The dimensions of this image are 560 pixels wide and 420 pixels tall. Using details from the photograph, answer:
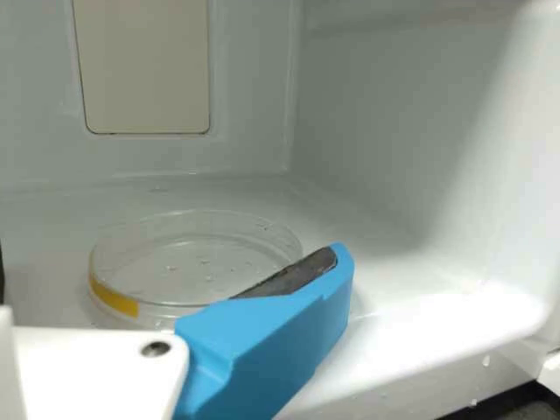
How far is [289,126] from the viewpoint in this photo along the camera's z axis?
34.4 centimetres

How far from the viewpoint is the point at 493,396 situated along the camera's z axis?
16.6cm

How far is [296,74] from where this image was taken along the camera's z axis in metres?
0.330
